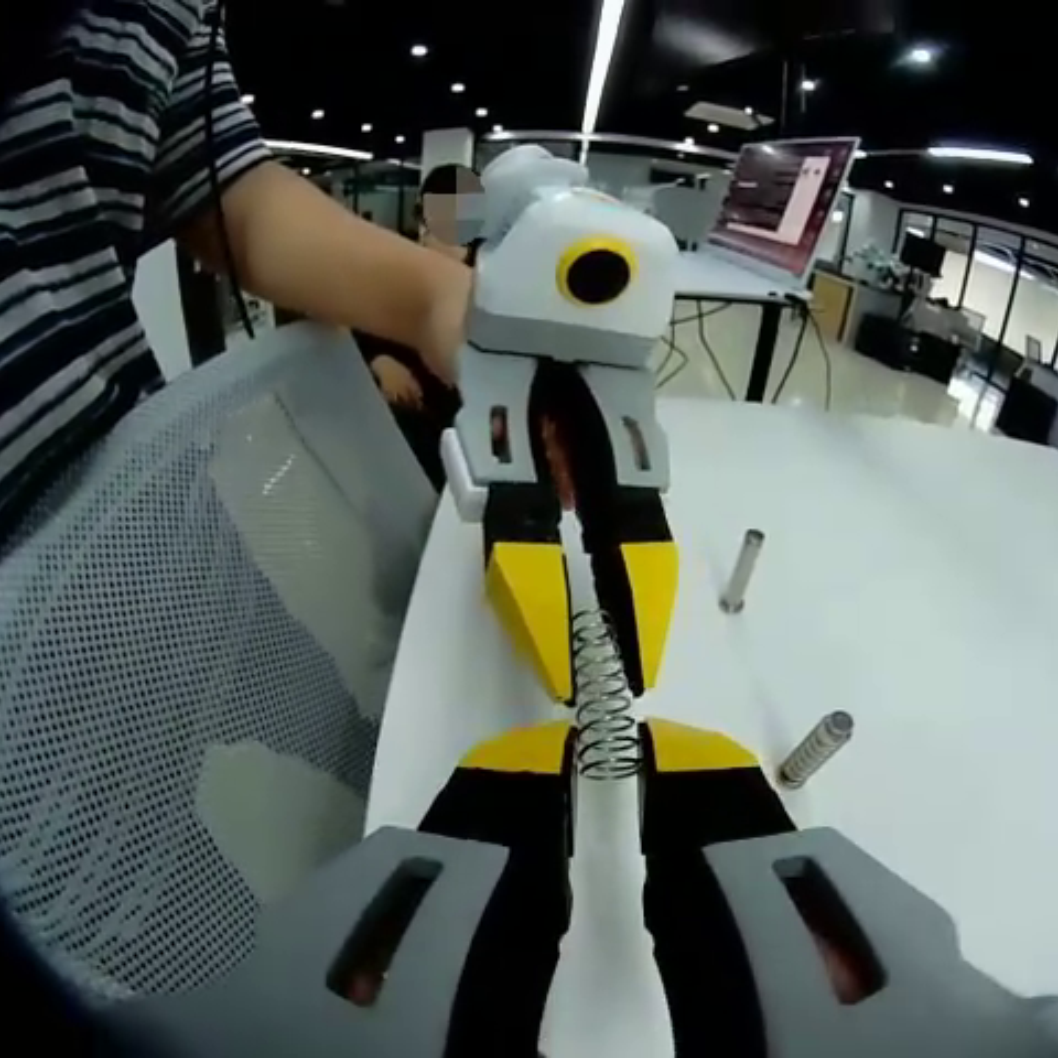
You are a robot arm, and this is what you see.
From what you can see, is the coil spring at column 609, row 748 too wide to fit between fingers opened to 3 cm?
A: No B: Yes
A
To get the metal pin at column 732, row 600 over to the coil spring, would it have to move closer to the camera or farther from the camera?
A: farther B: closer
B
